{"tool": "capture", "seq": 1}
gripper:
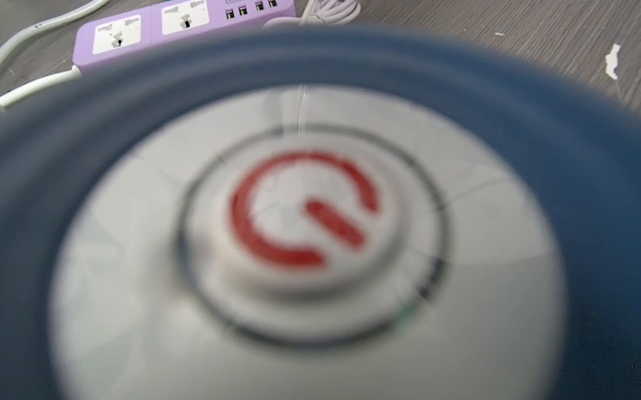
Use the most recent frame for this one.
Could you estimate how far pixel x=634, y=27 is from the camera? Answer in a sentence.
Pixel x=634, y=27 appears at a camera distance of 241 mm.
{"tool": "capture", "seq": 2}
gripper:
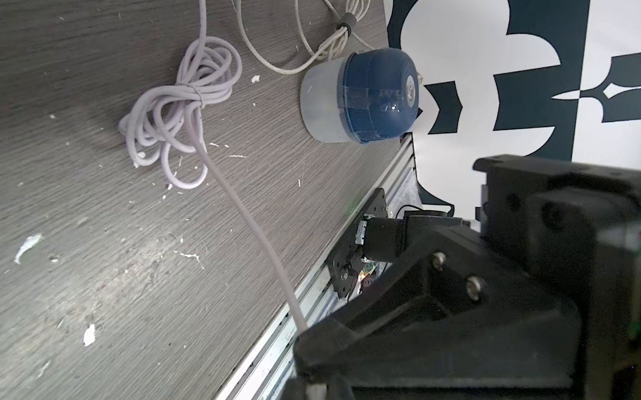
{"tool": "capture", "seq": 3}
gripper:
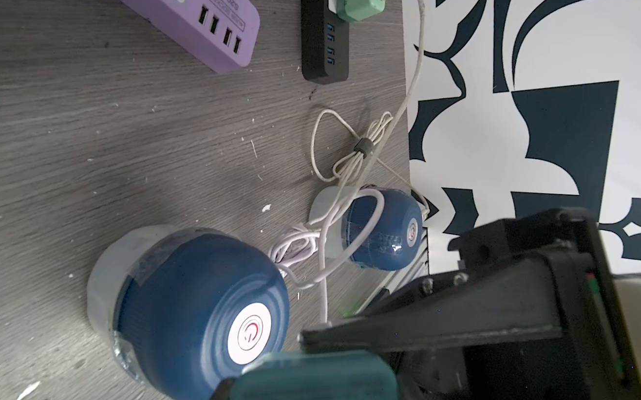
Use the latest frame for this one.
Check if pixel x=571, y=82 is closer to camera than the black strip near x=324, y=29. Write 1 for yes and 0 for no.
0
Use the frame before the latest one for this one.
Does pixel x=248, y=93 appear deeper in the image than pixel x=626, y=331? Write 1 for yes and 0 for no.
1
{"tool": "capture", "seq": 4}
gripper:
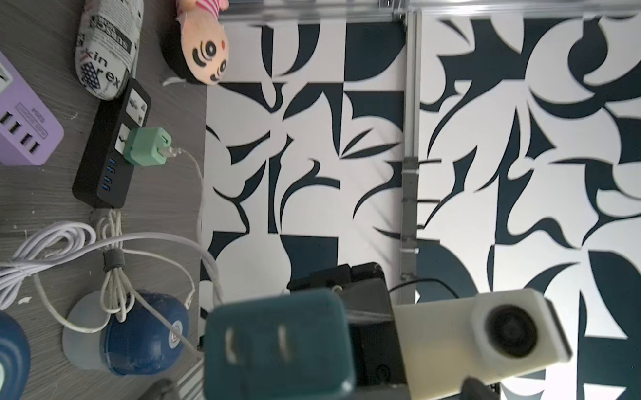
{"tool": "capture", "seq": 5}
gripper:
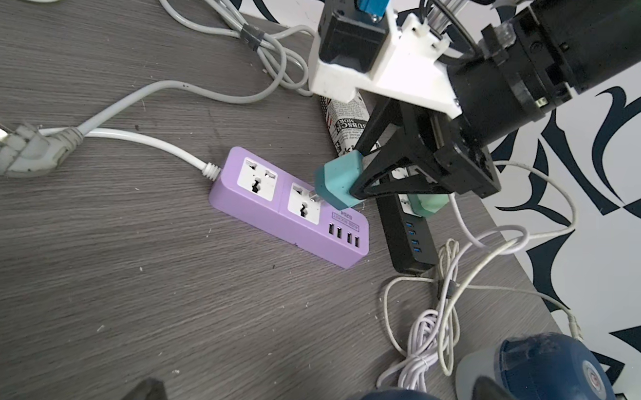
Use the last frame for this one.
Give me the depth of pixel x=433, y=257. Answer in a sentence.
The camera is separated from pixel x=433, y=257 by 393 mm.
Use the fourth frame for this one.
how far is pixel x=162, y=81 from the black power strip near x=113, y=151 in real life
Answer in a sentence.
The actual distance between the black power strip near x=113, y=151 and pixel x=162, y=81 is close to 206 mm.
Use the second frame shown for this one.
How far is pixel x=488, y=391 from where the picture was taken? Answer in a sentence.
The range from the camera to pixel x=488, y=391 is 92 mm.
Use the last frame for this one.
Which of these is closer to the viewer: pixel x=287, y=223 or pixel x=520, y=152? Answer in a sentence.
Looking at pixel x=287, y=223 and pixel x=520, y=152, the camera sits closer to pixel x=287, y=223.
